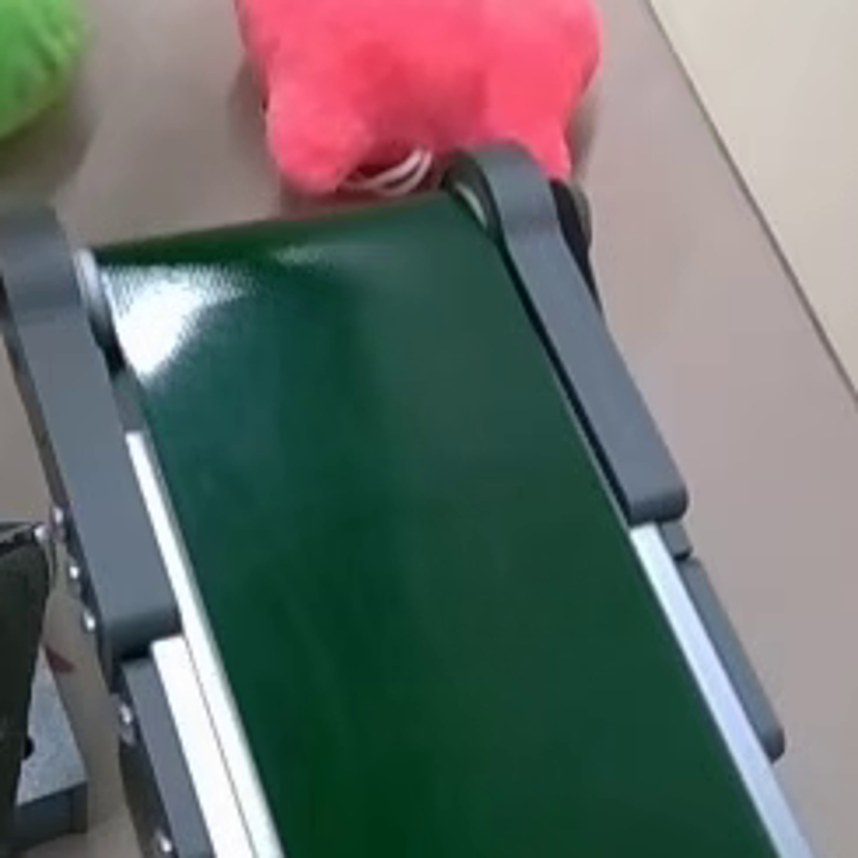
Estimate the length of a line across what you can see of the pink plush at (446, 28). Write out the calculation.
True size ≈ 8.8 cm
Edges: (244, 46), (596, 16)
Size in pixels = √((596 - 244)² + (46 - 16)²) = 353 px
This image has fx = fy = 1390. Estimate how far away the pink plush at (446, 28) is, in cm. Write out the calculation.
Depth = focal length × true size / size in pixels = 1390 × 8.8 / 353 = 34.7 cm
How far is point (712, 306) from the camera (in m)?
0.35
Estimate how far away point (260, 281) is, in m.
0.26
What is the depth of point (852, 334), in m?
0.35
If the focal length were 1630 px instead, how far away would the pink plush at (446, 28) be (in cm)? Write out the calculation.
Depth = focal length × true size / size in pixels = 1630 × 8.8 / 353 = 40.6 cm
